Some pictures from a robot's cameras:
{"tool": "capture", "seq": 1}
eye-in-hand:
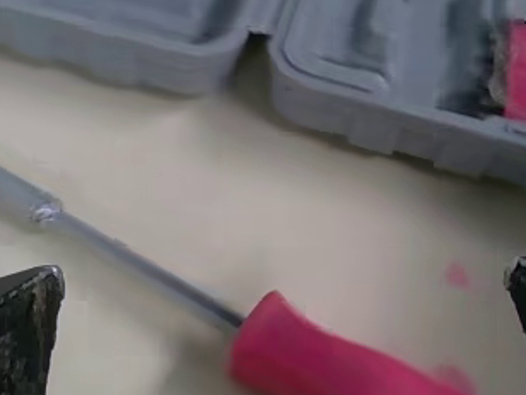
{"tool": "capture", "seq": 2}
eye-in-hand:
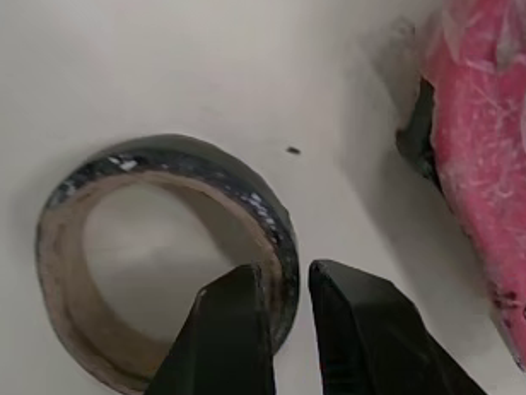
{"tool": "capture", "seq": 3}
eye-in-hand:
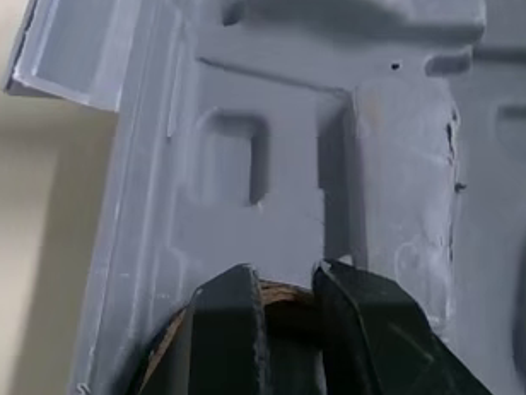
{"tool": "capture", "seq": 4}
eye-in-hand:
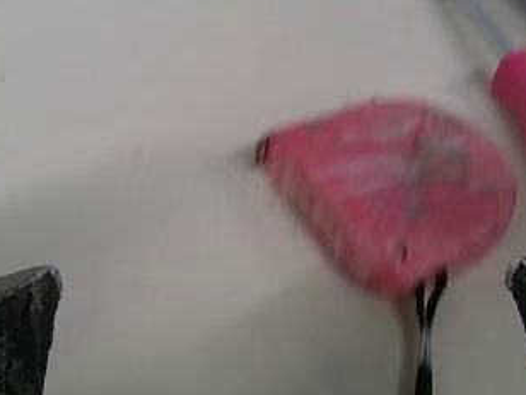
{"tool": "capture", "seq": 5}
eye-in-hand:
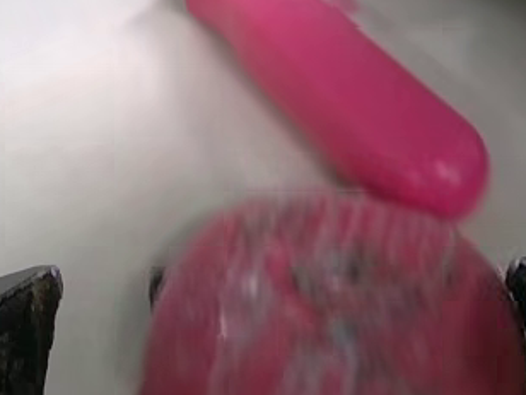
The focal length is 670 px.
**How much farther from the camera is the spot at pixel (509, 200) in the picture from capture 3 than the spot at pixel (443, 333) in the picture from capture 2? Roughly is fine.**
21 millimeters

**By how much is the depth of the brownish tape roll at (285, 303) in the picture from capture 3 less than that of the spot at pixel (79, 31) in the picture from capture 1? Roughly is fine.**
85 millimeters

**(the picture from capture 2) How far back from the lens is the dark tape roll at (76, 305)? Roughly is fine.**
~105 millimeters

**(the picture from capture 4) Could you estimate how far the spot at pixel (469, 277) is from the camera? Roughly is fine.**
~176 millimeters

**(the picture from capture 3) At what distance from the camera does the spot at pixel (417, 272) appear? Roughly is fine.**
~111 millimeters

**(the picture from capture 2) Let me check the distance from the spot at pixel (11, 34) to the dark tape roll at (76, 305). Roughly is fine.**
~42 millimeters

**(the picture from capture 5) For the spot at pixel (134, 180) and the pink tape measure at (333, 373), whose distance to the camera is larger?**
the spot at pixel (134, 180)

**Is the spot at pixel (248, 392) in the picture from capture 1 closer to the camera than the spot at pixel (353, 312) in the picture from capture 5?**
nope

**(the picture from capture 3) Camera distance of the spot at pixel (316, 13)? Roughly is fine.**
~150 millimeters

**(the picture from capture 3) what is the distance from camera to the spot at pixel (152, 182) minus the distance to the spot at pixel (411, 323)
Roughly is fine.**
~41 millimeters

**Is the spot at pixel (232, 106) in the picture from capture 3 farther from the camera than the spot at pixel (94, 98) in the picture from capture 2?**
yep

